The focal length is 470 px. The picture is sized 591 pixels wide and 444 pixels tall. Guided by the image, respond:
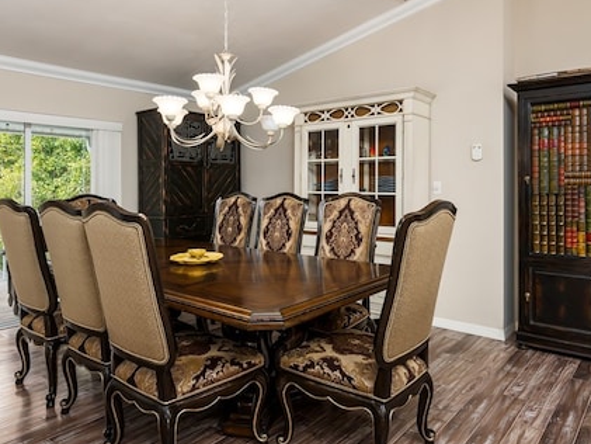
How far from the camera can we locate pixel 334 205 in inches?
130

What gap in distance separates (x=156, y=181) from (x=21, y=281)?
2.26m

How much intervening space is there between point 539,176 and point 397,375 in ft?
7.81

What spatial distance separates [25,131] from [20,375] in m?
2.74

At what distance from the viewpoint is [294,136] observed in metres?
4.90

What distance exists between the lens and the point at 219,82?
2.62m

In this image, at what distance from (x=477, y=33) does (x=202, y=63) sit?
8.44 ft

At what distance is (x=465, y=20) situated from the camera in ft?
13.1

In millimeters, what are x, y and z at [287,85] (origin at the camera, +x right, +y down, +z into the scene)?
(-99, -1529, 5268)

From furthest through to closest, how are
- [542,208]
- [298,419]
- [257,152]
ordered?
[257,152] > [542,208] > [298,419]

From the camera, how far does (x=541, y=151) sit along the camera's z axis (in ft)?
11.8

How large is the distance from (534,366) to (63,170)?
471 cm

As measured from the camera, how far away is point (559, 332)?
3549mm

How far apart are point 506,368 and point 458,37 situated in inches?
106

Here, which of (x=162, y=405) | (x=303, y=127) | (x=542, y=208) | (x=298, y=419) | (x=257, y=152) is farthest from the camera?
(x=257, y=152)

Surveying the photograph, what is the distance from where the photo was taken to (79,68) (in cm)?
438

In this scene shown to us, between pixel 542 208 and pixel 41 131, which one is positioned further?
pixel 41 131

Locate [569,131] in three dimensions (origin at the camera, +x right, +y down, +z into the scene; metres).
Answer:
(1.99, -0.66, 3.50)

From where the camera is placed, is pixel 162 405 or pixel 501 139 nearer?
pixel 162 405

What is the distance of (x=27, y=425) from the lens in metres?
2.42

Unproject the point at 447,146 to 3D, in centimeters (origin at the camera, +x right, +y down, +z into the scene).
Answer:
(132, -66, 416)

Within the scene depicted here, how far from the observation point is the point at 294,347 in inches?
92.3

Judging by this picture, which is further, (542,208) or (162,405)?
(542,208)
